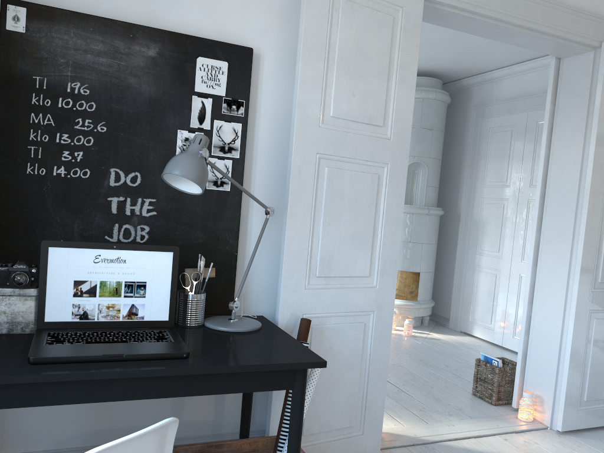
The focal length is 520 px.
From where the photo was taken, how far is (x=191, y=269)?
2065 millimetres

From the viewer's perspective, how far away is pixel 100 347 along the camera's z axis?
5.17 ft

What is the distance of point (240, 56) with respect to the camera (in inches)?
87.7

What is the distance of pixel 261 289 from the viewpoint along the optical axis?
2.42 m

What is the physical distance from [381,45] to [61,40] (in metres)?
1.36

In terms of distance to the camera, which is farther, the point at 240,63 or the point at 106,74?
the point at 240,63

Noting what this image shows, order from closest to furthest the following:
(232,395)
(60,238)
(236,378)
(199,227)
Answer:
(236,378) < (60,238) < (199,227) < (232,395)

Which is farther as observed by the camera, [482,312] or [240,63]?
[482,312]

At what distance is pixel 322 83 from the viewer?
2.27 meters

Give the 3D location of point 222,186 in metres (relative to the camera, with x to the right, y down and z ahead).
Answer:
(-0.34, -0.21, 2.25)

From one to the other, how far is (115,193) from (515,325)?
4218 mm

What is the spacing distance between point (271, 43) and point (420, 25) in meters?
0.76

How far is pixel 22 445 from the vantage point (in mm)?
2083

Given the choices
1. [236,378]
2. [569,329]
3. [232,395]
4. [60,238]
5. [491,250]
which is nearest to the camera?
[236,378]

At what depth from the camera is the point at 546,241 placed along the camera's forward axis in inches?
132

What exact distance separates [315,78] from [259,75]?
259 mm

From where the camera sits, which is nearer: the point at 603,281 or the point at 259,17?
the point at 259,17

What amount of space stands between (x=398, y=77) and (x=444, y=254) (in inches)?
157

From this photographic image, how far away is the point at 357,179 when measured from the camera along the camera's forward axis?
2423 mm

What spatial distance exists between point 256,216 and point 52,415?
1173 millimetres

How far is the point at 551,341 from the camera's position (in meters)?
3.28

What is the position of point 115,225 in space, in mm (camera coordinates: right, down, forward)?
(-744, -44, 2090)

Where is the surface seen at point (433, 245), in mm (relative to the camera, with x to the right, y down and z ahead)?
(1443, 105, 5751)
